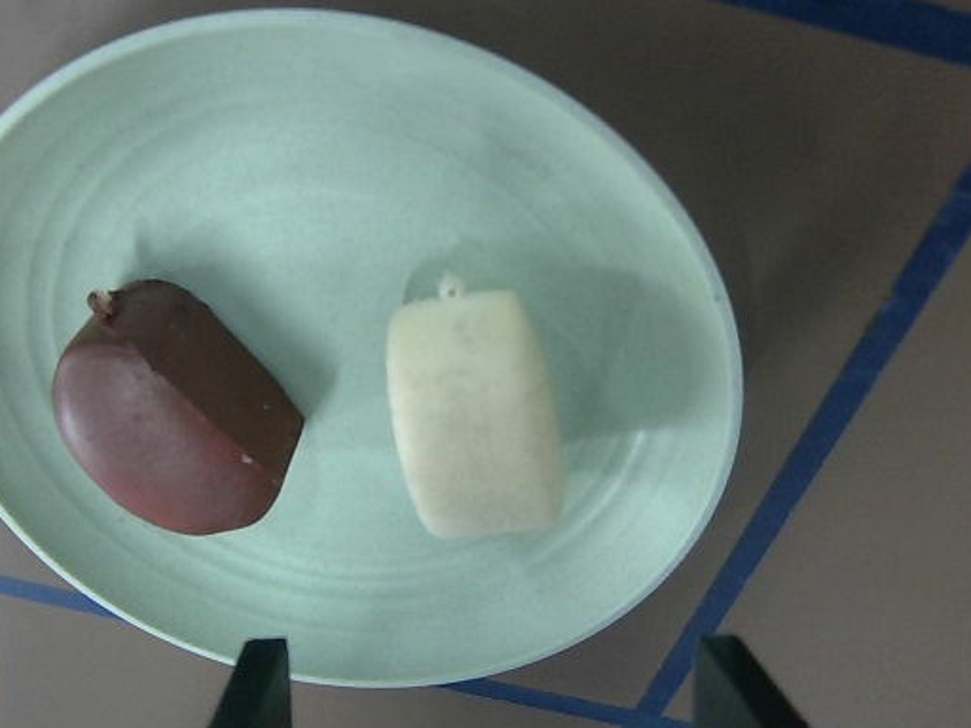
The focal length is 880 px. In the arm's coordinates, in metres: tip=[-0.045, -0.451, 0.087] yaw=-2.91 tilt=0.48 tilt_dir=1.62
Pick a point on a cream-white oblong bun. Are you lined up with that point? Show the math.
Cream-white oblong bun: pixel (473, 400)
Going straight down, the gripper lands at: (494, 493)
Error right in the picture ≈ -0.006 m
Error up in the picture ≈ 0.022 m
Picture right, in the arm's axes = (cos(yaw), sin(yaw)) = (cos(-2.91), sin(-2.91)) = (-0.973, -0.230)
Picture up, in the arm's axes = (-sin(yaw), cos(yaw)) = (0.230, -0.973)
Move = error right × picture right + error up × picture up = -0.006 × (-0.973, -0.230) + 0.022 × (0.230, -0.973) = (0.011, -0.020) m
Target = tip + move = (-0.045, -0.451) + (0.011, -0.020) = (-0.034, -0.471) m
Length of the move = √(0.011² + (-0.020)²) = 0.023 m
Lined up (within 0.02 m)? 0.023 ≥ 0.02, so no
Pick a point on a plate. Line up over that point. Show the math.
Plate: pixel (291, 163)
Going straight down, the gripper lands at: (494, 493)
Error right in the picture ≈ -0.051 m
Error up in the picture ≈ 0.063 m
Picture right, in the arm's axes = (cos(yaw), sin(yaw)) = (cos(-2.91), sin(-2.91)) = (-0.973, -0.230)
Picture up, in the arm's axes = (-sin(yaw), cos(yaw)) = (0.230, -0.973)
Move = error right × picture right + error up × picture up = -0.051 × (-0.973, -0.230) + 0.063 × (0.230, -0.973) = (0.064, -0.050) m
Target = tip + move = (-0.045, -0.451) + (0.064, -0.050) = (0.019, -0.501) m
Length of the move = √(0.064² + (-0.050)²) = 0.081 m
Lined up to begin with (within 0.02 m)? 0.081 ≥ 0.02, so no
